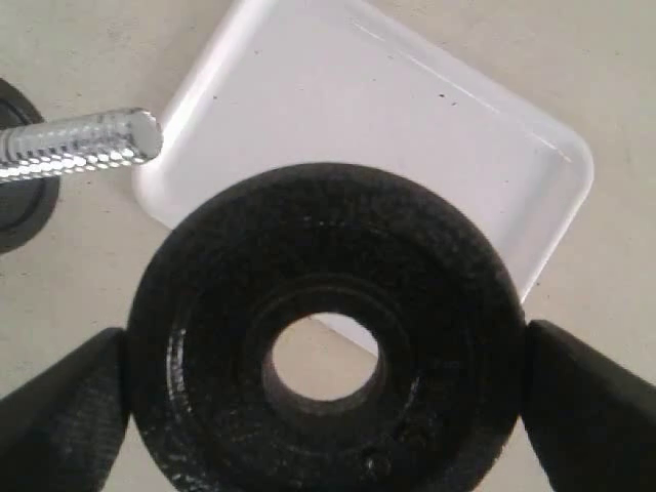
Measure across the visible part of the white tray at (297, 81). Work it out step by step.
Actual span ≈ 28.1 cm
Edge pixels: (176, 95), (592, 179)
Span in the image = √((592 − 176)² + (179 − 95)²) = 424 px
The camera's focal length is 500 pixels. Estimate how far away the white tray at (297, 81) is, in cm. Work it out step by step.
Depth = focal length × actual span ÷ span in the image = 500 × 28.1 ÷ 424 = 33.1 cm
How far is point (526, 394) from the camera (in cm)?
11.4
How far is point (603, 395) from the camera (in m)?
0.088
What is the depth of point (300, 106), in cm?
34.2
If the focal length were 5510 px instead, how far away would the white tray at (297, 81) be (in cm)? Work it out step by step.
Depth = focal length × actual span ÷ span in the image = 5510 × 28.1 ÷ 424 = 365.2 cm
